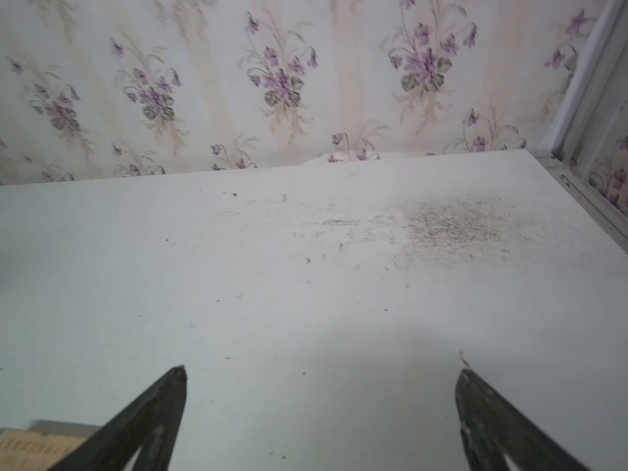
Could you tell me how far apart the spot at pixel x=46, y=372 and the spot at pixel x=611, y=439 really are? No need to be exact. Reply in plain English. 432 mm or so.
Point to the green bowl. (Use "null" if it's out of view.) null
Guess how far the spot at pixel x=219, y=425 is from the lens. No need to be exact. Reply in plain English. The spot at pixel x=219, y=425 sits about 193 mm away.
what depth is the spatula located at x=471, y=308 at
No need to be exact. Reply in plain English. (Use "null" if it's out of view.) null
